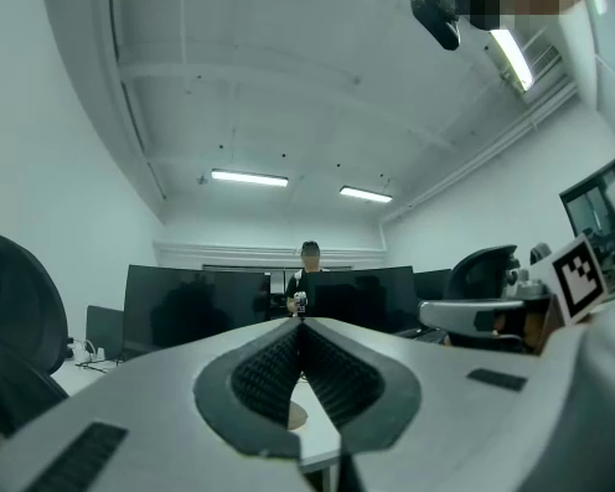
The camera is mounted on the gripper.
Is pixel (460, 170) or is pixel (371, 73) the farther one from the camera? pixel (460, 170)
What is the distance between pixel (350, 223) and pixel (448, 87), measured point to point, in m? 3.44 m
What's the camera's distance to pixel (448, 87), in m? 1.74 m
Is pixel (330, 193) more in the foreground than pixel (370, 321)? no
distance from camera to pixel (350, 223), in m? 4.62 m
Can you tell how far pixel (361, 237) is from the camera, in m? 4.61 m
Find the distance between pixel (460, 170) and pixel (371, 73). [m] 2.39 m
